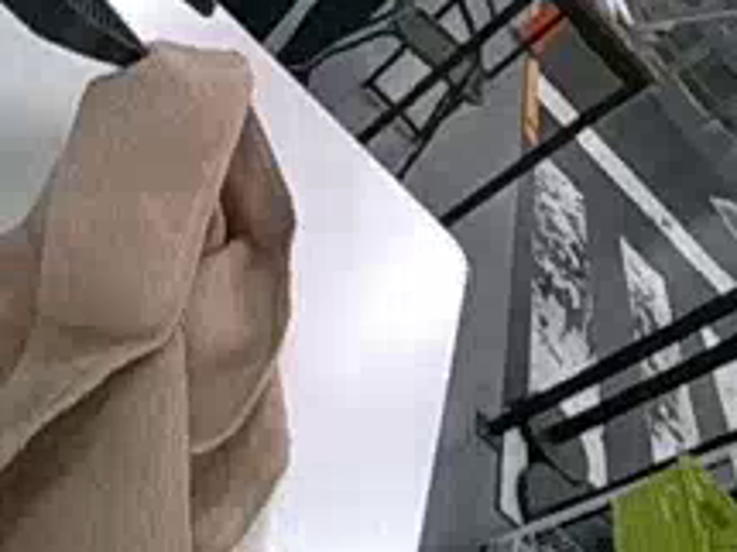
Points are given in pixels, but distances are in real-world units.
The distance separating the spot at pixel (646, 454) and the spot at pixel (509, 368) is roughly three feet.
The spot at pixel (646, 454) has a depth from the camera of ten feet.
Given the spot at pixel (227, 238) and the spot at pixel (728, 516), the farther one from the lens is the spot at pixel (728, 516).
